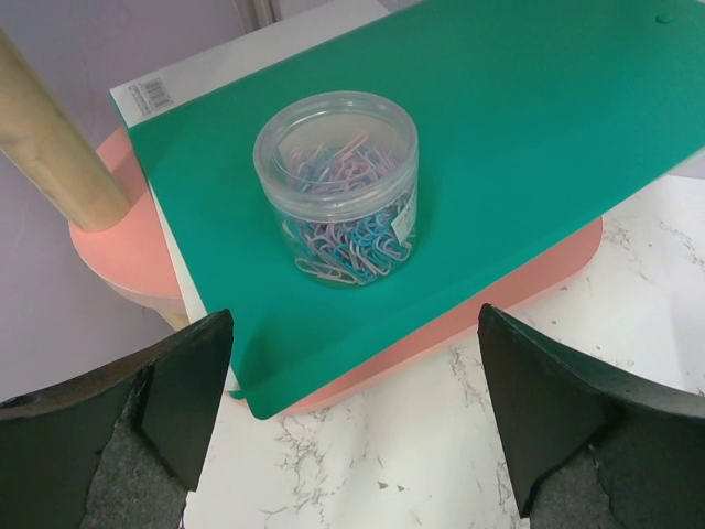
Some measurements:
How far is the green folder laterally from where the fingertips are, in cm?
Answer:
Seen from the wrist camera, the green folder is offset from the fingertips by 10.2 cm to the right.
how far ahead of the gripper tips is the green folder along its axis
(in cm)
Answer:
Ignoring sideways offset, the green folder is ahead of the fingertips along the tool axis by 12.4 cm.
